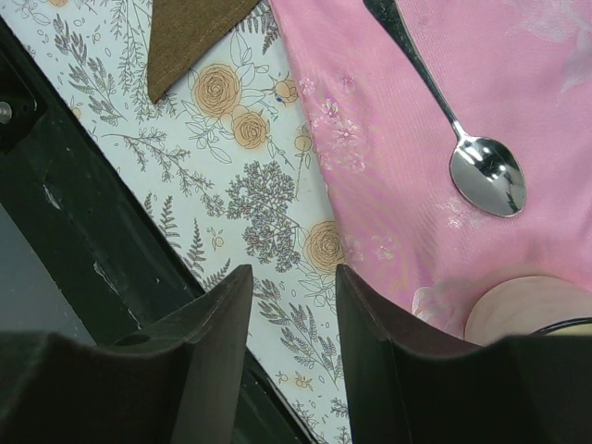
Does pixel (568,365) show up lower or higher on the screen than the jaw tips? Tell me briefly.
In the picture, pixel (568,365) appears lower than the jaw tips.
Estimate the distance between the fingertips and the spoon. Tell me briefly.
Roughly 139 mm.
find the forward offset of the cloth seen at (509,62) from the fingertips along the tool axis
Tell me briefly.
I'd say 132 mm.
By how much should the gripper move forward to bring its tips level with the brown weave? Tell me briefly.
203 mm or so.
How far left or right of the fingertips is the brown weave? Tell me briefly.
My estimate is 80 mm to the left.
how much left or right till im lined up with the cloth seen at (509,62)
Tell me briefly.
Should be 128 mm to the right.
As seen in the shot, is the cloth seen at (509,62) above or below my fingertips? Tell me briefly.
In the shot, the cloth seen at (509,62) is above the fingertips.
